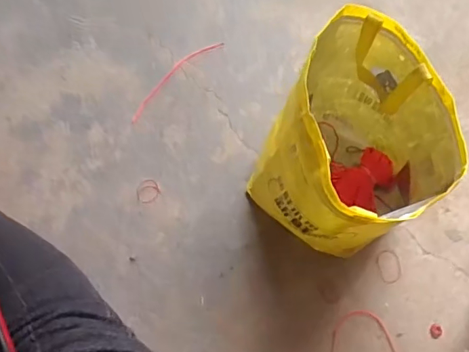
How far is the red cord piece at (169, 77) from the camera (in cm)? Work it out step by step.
Endpoints: (132, 121), (222, 42)
True size ≈ 22.1 cm
Size in pixels = √((222 - 132)² + (121 - 42)²) = 120 px
Focal length ≈ 460 px
Distance = focal length · true size / size in pixels = 460 · 22.1 / 120 = 84.7 cm
